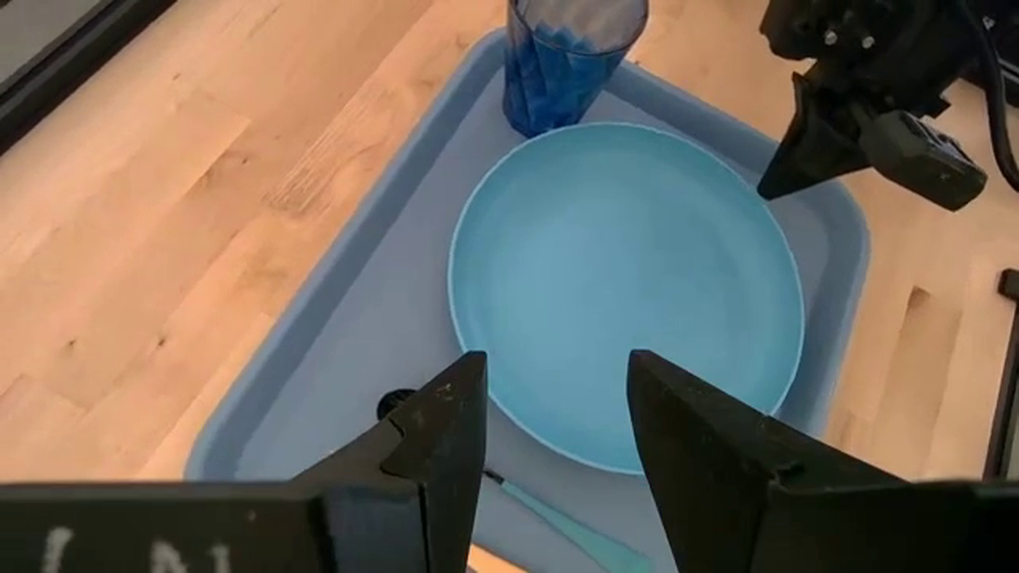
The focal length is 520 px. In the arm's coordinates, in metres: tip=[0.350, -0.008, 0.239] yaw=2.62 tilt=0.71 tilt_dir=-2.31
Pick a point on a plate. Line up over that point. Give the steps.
Plate: at (621, 255)
Where the gripper would land: (464, 444)
Gap right in the picture: about 0.111 m
Gap up in the picture: about 0.133 m
Picture right, in the arm's axes = (cos(yaw), sin(yaw)) = (cos(2.62), sin(2.62)) = (-0.867, 0.498)
Picture up, in the arm's axes = (-sin(yaw), cos(yaw)) = (-0.498, -0.867)
Move = gap right * picture right + gap up * picture up = 0.111 * (-0.867, 0.498) + 0.133 * (-0.498, -0.867) = (-0.162, -0.060) m
Goal = tip + move = (0.350, -0.008) + (-0.162, -0.060) = (0.188, -0.068) m
Distance to move = sqrt((-0.162)^2 + (-0.060)^2) = 0.173 m
Already lined up (within 0.02 m)? 0.173 >= 0.02, so no
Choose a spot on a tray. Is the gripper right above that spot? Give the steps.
Tray: at (359, 343)
Where the gripper would land: (464, 444)
Gap right in the picture: about -0.071 m
Gap up in the picture: about 0.063 m
Picture right, in the arm's axes = (cos(yaw), sin(yaw)) = (cos(2.62), sin(2.62)) = (-0.867, 0.498)
Picture up, in the arm's axes = (-sin(yaw), cos(yaw)) = (-0.498, -0.867)
Move = gap right * picture right + gap up * picture up = -0.071 * (-0.867, 0.498) + 0.063 * (-0.498, -0.867) = (0.030, -0.090) m
Goal = tip + move = (0.350, -0.008) + (0.030, -0.090) = (0.380, -0.098) m
Distance to move = sqrt(0.030^2 + (-0.090)^2) = 0.095 m
Lined up (within 0.02 m)? 0.095 >= 0.02, so no
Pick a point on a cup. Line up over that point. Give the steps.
Cup: at (558, 64)
Where the gripper would land: (464, 444)
Gap right in the picture: about 0.042 m
Gap up in the picture: about 0.217 m
Picture right, in the arm's axes = (cos(yaw), sin(yaw)) = (cos(2.62), sin(2.62)) = (-0.867, 0.498)
Picture up, in the arm's axes = (-sin(yaw), cos(yaw)) = (-0.498, -0.867)
Move = gap right * picture right + gap up * picture up = 0.042 * (-0.867, 0.498) + 0.217 * (-0.498, -0.867) = (-0.144, -0.167) m
Goal = tip + move = (0.350, -0.008) + (-0.144, -0.167) = (0.206, -0.175) m
Distance to move = sqrt((-0.144)^2 + (-0.167)^2) = 0.221 m
Already lined up (within 0.02 m)? 0.221 >= 0.02, so no
